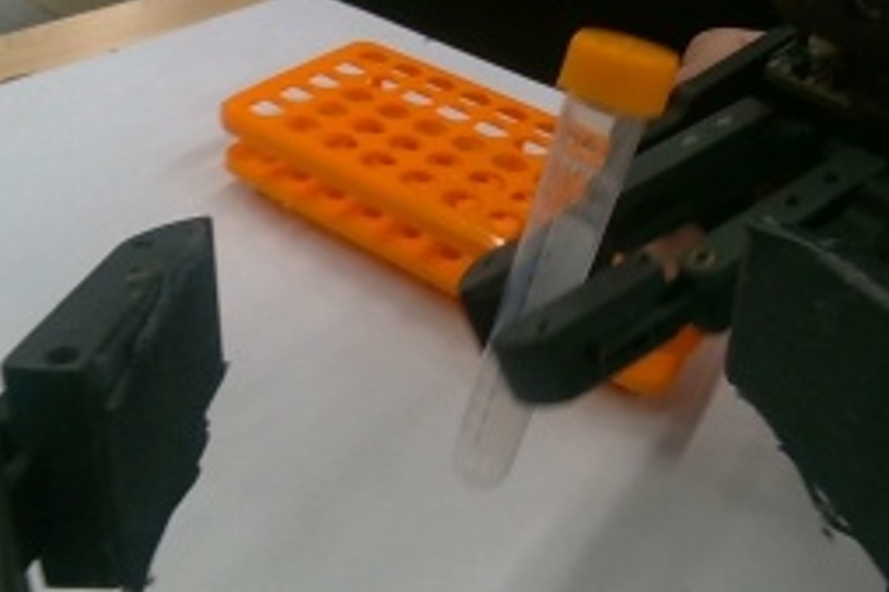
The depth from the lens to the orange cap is 139mm.
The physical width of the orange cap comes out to 14mm.
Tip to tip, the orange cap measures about 20mm.
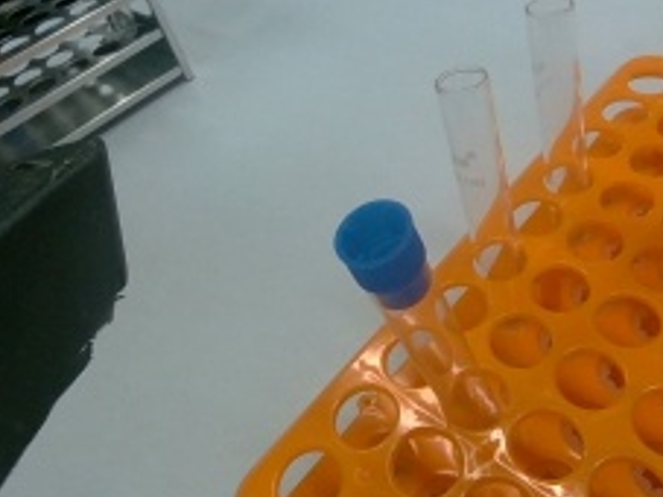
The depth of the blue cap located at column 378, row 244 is 122mm.
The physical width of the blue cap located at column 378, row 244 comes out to 14mm.
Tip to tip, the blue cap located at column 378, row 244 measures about 22mm.
